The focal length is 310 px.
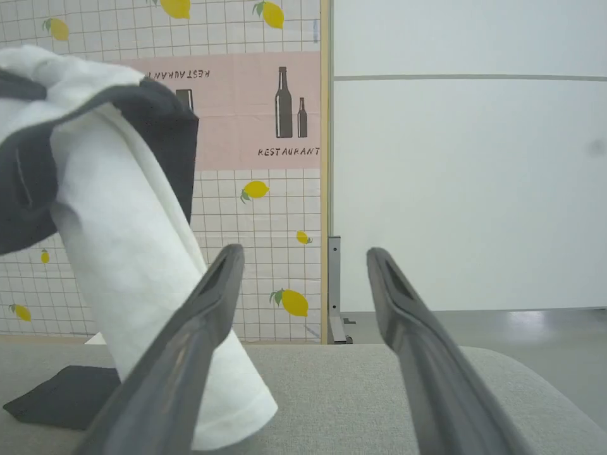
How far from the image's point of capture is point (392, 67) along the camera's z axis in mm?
1008

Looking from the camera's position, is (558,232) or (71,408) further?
(558,232)

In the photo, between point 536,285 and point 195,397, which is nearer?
point 195,397

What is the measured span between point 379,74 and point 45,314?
4.547 feet

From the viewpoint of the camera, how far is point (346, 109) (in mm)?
1039

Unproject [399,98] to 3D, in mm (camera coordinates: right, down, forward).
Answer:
(316, -427, 1031)

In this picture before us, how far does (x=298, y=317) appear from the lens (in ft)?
3.266

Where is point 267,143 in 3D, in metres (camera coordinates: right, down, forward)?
(-0.105, -0.241, 0.882)

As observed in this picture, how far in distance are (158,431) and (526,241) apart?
135.7 cm

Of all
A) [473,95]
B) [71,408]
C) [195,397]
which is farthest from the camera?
[473,95]

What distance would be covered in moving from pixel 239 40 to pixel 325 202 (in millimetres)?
502

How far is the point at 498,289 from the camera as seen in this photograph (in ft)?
3.856

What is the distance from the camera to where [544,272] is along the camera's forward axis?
115.8 cm

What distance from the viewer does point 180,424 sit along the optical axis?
0.064 m

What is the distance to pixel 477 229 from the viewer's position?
1.125 meters

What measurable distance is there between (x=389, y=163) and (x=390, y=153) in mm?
36

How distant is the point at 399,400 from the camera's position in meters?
0.356

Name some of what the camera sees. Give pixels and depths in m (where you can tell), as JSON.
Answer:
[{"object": "white partition", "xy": [495, 189], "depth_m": 1.093}, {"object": "lemon panel", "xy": [270, 208], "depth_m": 0.922}, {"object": "table", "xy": [363, 380], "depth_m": 0.396}, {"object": "shirt", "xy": [129, 253]}, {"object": "pink bottle poster", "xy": [270, 114], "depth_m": 0.866}]
